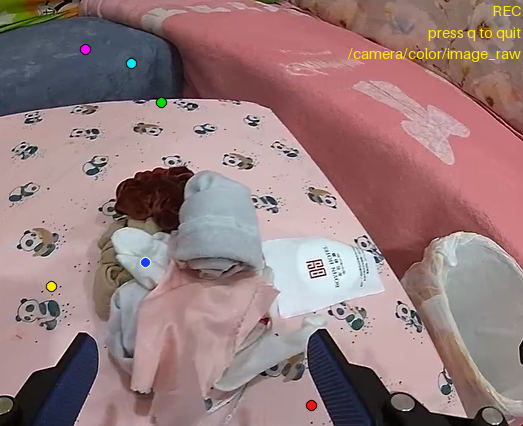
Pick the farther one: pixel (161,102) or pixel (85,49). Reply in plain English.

Given pixel (161,102) and pixel (85,49), the farther one from the lens is pixel (85,49).

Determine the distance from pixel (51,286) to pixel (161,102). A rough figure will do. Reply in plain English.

The straight-line distance between pixel (51,286) and pixel (161,102) is 12 inches.

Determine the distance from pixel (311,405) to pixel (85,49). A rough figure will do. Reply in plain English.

The straight-line distance between pixel (311,405) and pixel (85,49) is 28 inches.

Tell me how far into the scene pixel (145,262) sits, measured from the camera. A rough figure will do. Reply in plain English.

Seen from the camera, pixel (145,262) lies at a depth of 7 inches.

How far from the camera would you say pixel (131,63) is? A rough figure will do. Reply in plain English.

Pixel (131,63) sits 24 inches from the camera.

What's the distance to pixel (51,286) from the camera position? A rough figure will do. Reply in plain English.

Pixel (51,286) appears at a camera distance of 8 inches.

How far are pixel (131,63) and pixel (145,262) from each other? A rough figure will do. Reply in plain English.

Pixel (131,63) and pixel (145,262) sit about 23 inches from each other.

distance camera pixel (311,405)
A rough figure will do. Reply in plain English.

The depth at pixel (311,405) is 8 inches.

